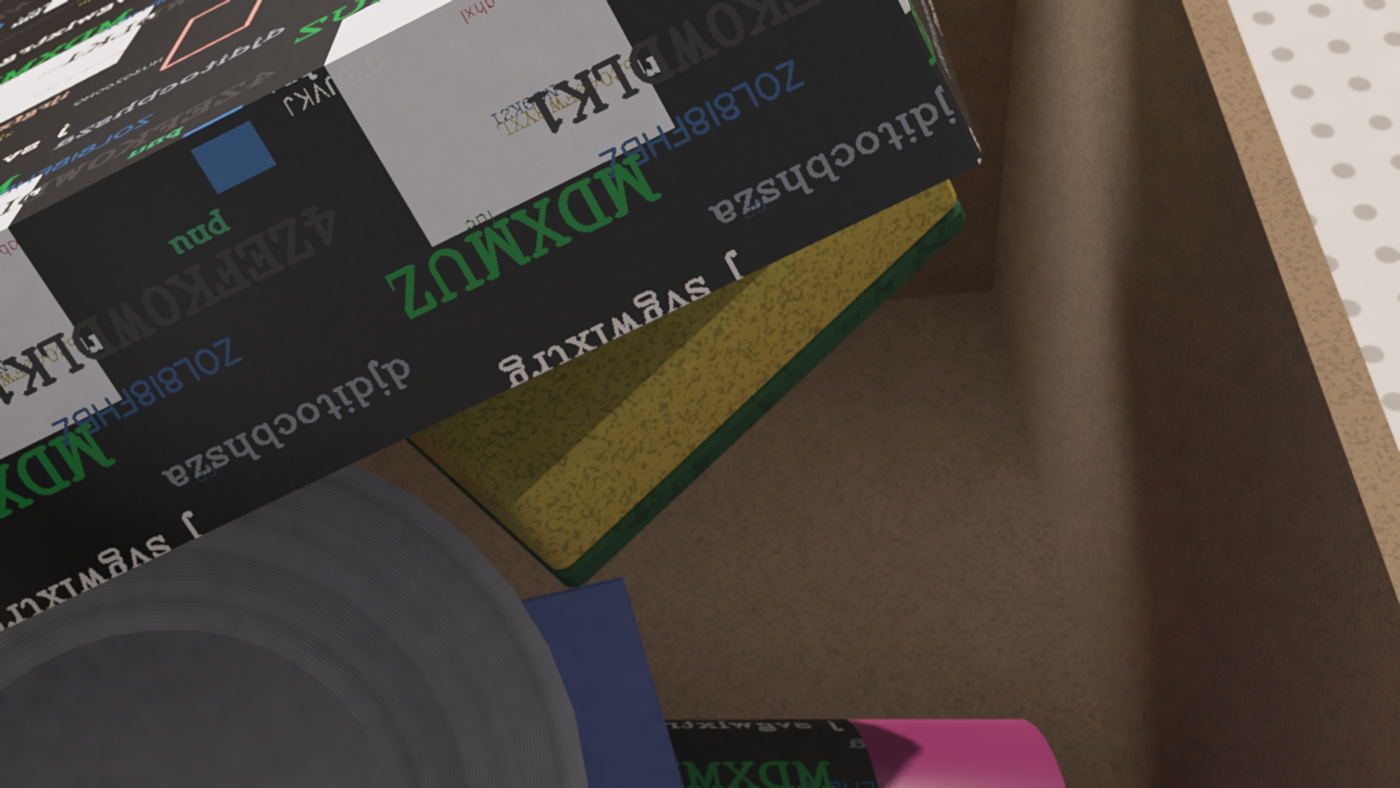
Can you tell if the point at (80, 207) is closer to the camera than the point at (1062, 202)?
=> Yep.
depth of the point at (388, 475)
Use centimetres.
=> 71.0cm.
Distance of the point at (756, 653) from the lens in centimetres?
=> 66.5cm.
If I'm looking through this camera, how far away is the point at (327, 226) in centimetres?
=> 34.5cm.
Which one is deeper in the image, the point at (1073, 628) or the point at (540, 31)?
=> The point at (1073, 628).
